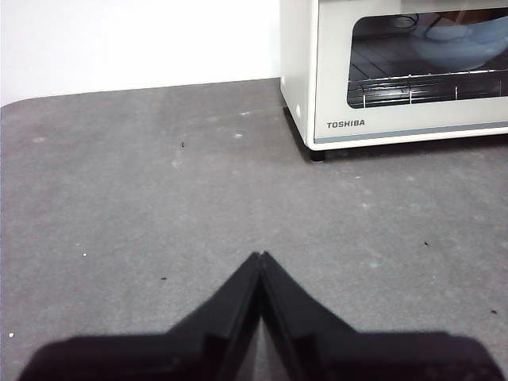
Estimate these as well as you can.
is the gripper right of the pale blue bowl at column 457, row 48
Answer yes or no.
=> no
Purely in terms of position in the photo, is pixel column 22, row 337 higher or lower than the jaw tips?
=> lower
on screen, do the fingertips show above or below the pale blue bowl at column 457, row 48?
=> below
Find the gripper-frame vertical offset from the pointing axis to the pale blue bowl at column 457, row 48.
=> 0.078 meters up
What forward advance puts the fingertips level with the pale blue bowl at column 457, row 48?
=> 0.281 meters
